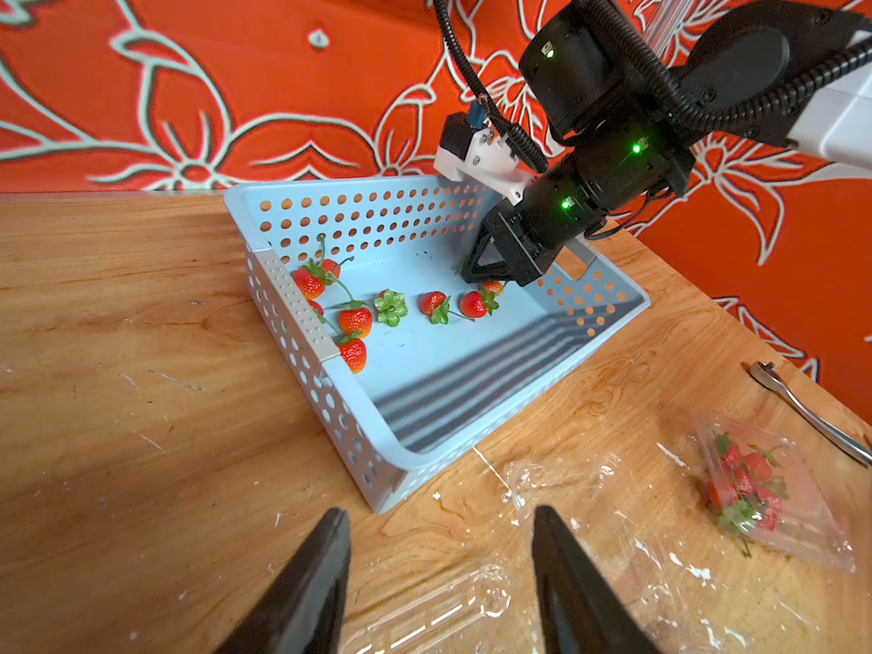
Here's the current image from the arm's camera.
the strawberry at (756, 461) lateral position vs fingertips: 25.8cm to the right
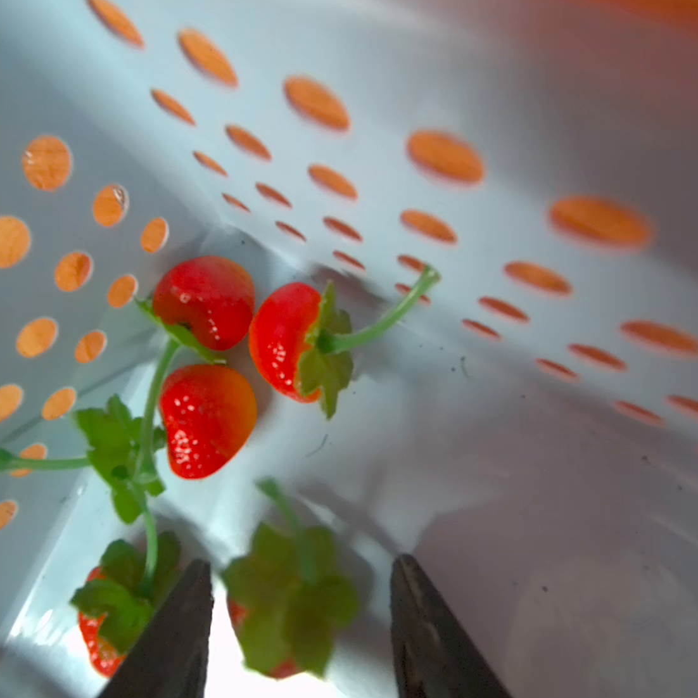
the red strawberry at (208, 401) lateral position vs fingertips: 2.3cm to the left
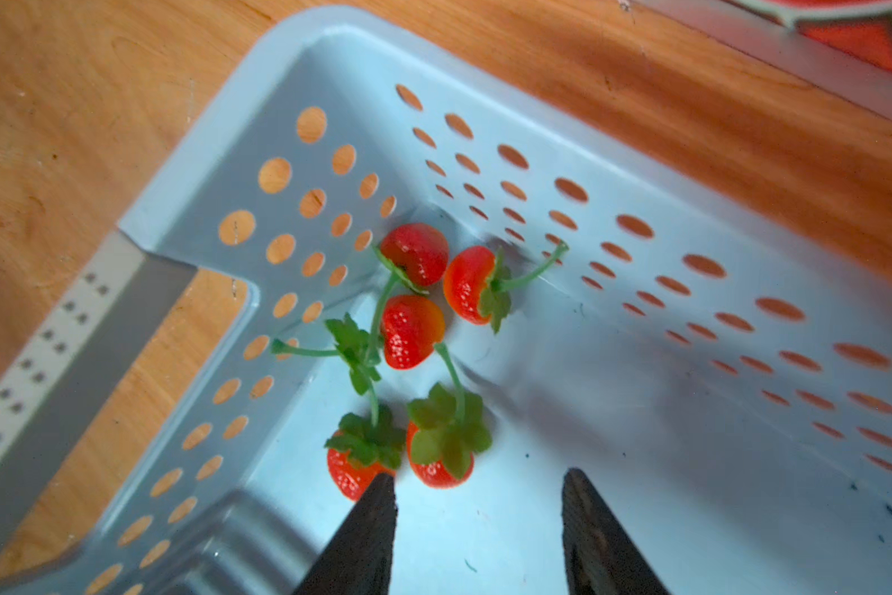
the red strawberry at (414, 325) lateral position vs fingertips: 2.4cm to the left
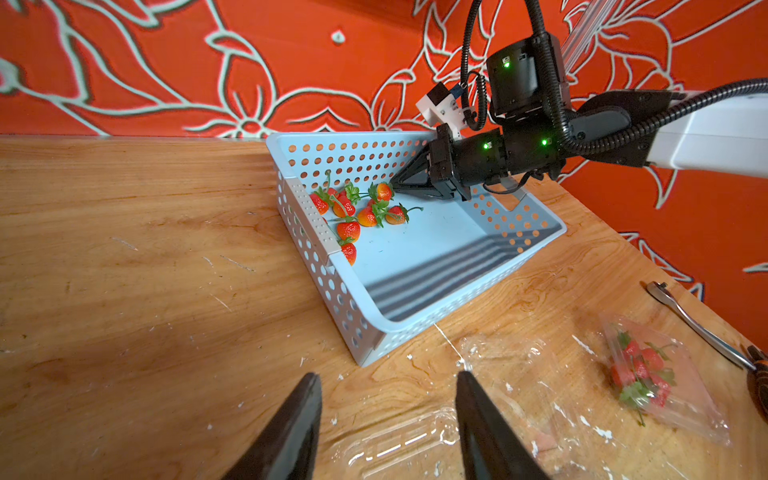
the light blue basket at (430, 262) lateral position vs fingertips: 5.3cm to the right
